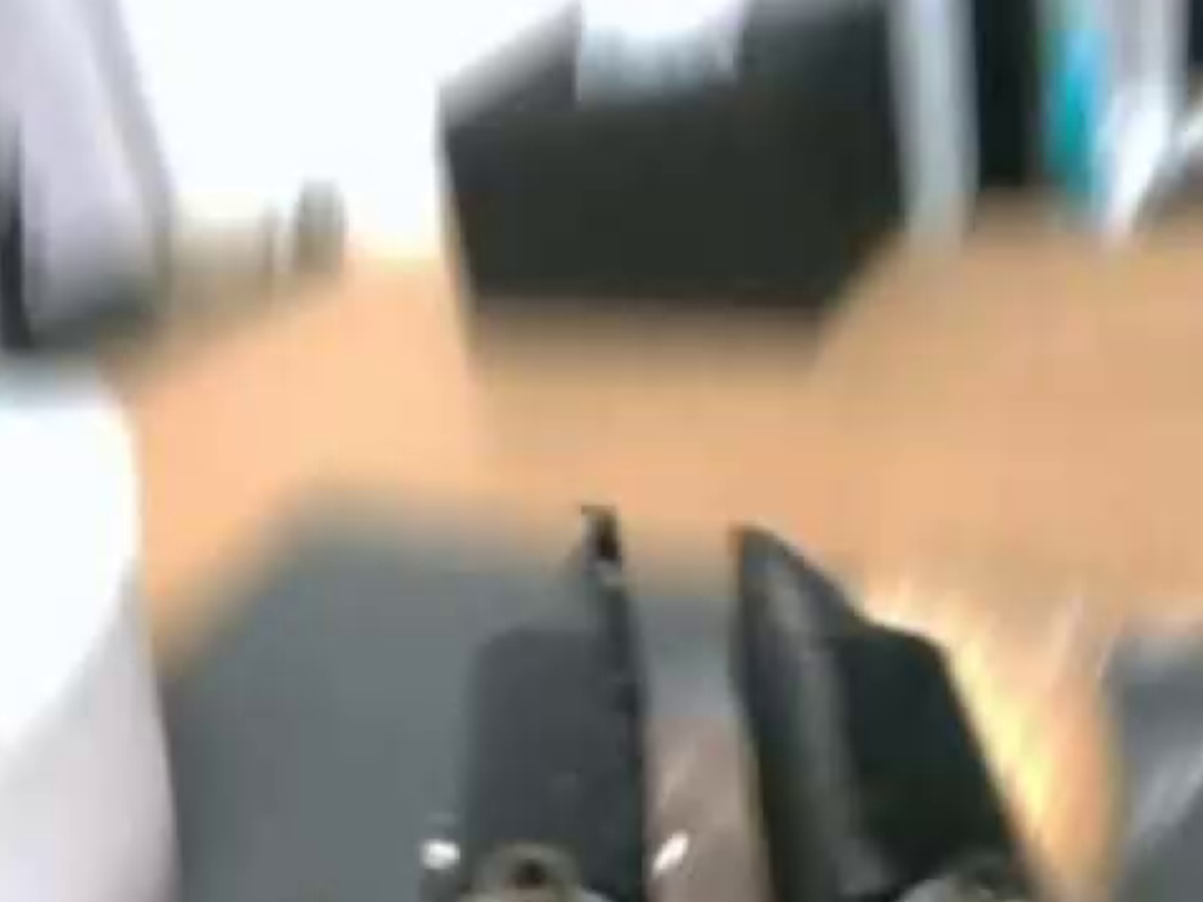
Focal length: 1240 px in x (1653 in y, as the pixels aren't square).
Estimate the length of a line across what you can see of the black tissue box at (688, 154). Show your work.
Actual span ~ 21.7 cm
Opposite edges: (447, 170), (898, 141)
Span in pixels = sqrt((898 - 447)**2 + (170 - 141)**2) = 452 px
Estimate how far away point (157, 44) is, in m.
0.91
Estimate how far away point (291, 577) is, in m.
0.53
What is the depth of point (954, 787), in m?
0.10
